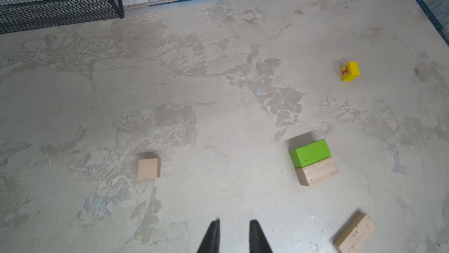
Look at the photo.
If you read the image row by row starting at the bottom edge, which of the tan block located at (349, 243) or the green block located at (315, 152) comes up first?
the tan block

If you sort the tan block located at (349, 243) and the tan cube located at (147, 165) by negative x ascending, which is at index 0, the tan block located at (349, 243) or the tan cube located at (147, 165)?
the tan block

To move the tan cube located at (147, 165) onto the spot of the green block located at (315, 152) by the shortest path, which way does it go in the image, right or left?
right

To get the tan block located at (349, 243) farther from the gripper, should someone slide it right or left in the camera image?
right

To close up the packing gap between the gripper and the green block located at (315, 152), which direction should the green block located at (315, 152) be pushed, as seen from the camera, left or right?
left

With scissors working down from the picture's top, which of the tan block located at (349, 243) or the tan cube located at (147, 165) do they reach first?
the tan cube

